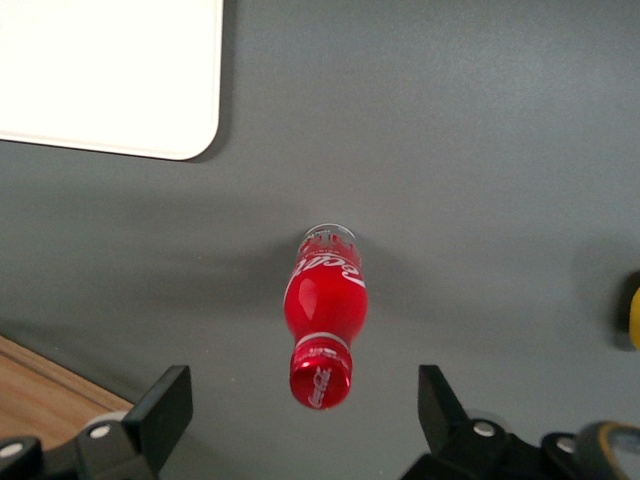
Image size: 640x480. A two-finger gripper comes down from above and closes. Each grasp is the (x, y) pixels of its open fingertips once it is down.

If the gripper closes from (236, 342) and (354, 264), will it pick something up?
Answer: No

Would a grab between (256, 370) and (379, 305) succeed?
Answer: Yes

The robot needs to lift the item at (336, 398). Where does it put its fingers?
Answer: [[270, 317], [375, 365]]

